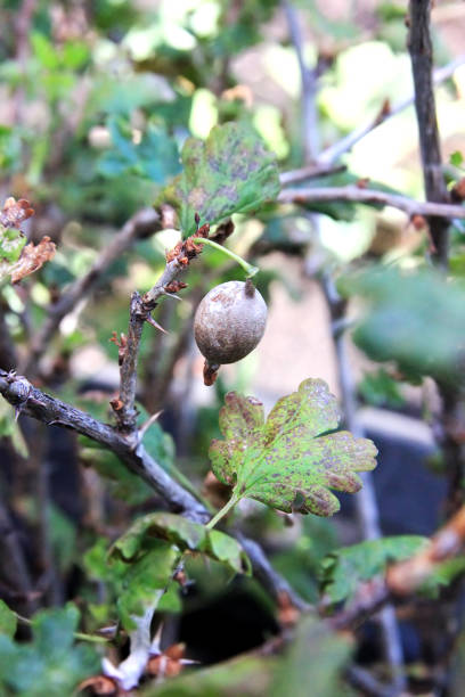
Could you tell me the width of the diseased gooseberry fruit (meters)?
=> 0.013 m
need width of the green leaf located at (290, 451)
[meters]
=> 0.034 m
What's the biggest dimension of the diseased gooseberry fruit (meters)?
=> 0.022 m
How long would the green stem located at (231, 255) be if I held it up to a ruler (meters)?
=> 0.013 m
